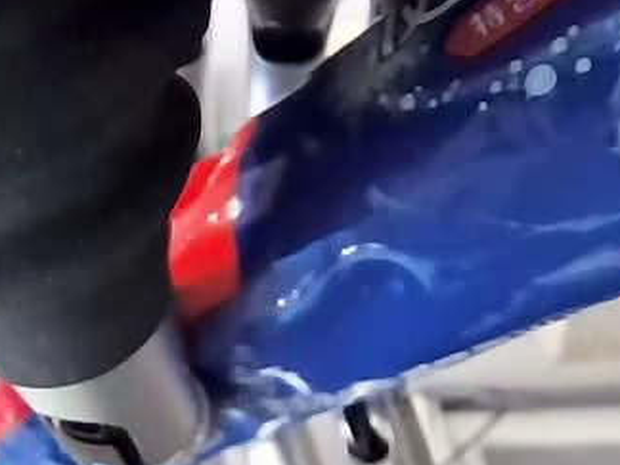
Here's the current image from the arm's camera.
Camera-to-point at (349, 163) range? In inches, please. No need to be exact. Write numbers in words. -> three inches
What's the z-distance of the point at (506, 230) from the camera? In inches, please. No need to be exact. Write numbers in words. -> three inches
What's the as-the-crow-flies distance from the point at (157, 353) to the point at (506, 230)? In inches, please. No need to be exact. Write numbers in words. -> two inches
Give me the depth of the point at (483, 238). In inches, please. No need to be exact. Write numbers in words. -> three inches
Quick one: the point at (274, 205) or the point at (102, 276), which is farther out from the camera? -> the point at (274, 205)
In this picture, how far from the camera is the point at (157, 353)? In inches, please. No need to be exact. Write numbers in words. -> three inches
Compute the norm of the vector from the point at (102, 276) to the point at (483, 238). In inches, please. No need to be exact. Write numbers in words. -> two inches
